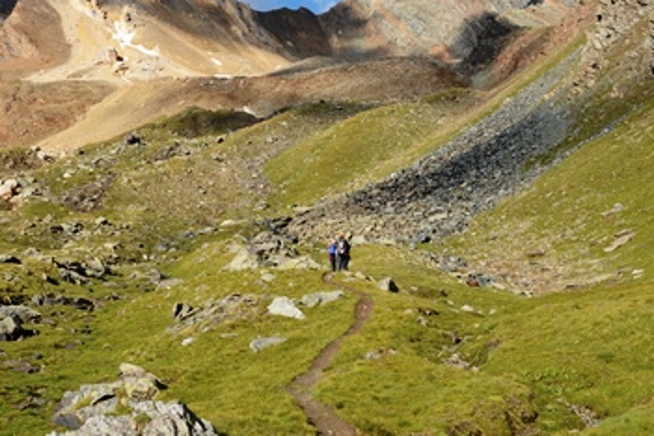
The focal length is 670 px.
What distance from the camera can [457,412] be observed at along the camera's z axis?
31.8 m

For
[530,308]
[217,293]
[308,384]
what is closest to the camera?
[308,384]

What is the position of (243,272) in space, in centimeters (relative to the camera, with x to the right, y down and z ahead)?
(-782, 501, 6109)

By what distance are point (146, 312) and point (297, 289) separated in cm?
1480

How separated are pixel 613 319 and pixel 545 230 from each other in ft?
93.2

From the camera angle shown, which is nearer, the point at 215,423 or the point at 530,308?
the point at 215,423

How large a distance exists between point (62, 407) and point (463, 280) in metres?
35.6

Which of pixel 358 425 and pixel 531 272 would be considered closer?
pixel 358 425

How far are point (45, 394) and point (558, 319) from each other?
106 feet

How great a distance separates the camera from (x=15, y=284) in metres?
64.3

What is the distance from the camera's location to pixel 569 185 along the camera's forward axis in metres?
71.2

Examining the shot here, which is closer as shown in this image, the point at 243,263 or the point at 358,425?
the point at 358,425

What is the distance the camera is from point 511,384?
3398cm

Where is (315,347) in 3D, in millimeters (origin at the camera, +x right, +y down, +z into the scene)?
(-857, 8244, 43529)

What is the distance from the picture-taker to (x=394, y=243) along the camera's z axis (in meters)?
76.6

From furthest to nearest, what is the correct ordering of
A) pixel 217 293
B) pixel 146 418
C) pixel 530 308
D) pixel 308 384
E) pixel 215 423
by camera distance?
pixel 217 293
pixel 530 308
pixel 308 384
pixel 215 423
pixel 146 418

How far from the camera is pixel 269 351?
44839 millimetres

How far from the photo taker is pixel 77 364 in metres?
48.7

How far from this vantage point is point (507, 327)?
43997mm

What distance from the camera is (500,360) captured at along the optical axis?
38420 mm

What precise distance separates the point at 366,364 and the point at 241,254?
2995 cm

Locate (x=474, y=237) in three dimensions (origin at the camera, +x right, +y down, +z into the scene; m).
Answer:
(15.19, 1.93, 72.66)

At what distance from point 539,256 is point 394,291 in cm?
1558
